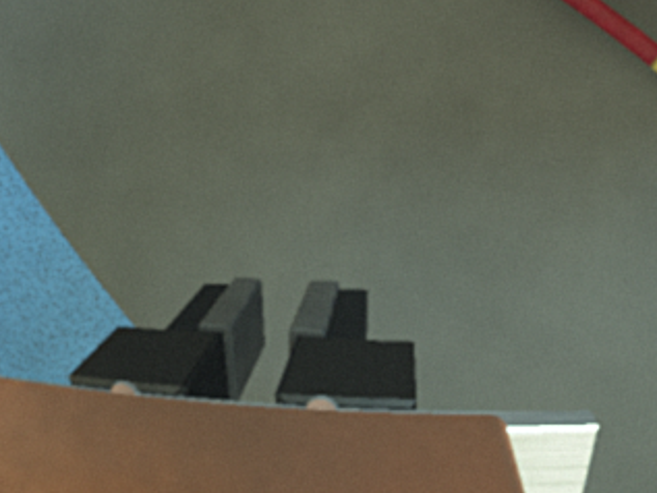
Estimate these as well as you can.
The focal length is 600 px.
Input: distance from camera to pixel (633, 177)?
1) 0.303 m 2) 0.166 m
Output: 2
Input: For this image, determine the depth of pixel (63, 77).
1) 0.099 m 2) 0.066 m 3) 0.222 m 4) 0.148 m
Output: 3
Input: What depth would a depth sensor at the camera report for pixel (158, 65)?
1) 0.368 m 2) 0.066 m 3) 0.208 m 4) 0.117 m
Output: 3
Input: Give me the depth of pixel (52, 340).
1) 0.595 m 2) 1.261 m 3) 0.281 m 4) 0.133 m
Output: 2
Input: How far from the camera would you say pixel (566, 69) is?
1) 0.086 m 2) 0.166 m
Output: 2
